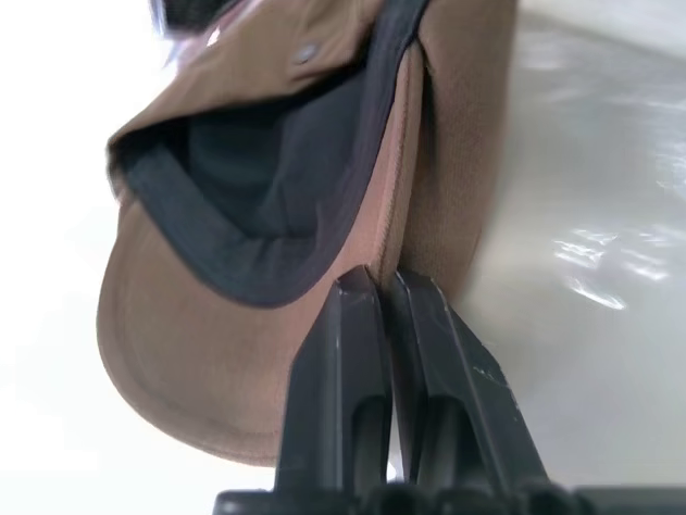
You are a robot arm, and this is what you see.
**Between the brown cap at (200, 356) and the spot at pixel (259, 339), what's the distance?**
0.9 in

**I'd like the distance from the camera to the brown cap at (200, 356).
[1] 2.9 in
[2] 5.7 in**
2

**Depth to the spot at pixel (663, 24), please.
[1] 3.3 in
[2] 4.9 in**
2

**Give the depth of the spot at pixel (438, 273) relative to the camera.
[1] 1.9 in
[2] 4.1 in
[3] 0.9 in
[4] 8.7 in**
2

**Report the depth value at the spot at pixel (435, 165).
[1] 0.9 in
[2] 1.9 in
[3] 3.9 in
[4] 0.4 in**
3

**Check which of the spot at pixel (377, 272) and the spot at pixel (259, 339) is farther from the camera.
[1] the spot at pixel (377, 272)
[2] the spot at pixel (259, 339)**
2

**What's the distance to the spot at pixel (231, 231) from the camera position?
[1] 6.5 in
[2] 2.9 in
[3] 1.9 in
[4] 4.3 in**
1

